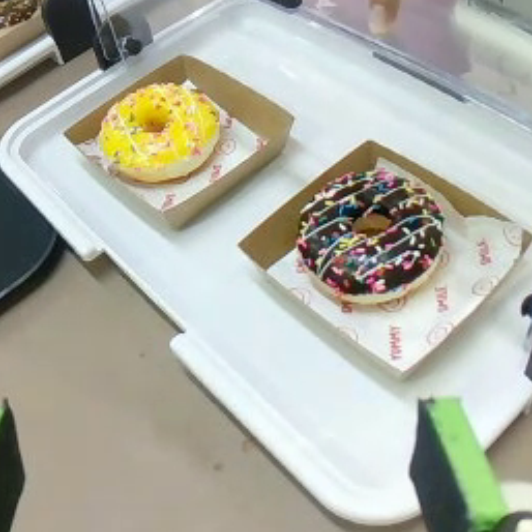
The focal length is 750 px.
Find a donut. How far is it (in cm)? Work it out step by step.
Location: (373, 228)
Edge pixels: (299, 237), (444, 237)
Apparent size = 444 - 299 = 145 px
Real size ≈ 9.0 cm
Distance = focal length × real size / apparent size = 750 × 9.0 / 145 = 46.6 cm
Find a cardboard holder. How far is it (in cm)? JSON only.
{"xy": [249, 108], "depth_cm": 57.8}
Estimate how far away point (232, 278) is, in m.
0.49
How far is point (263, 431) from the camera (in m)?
0.38
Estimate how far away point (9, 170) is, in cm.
58.6
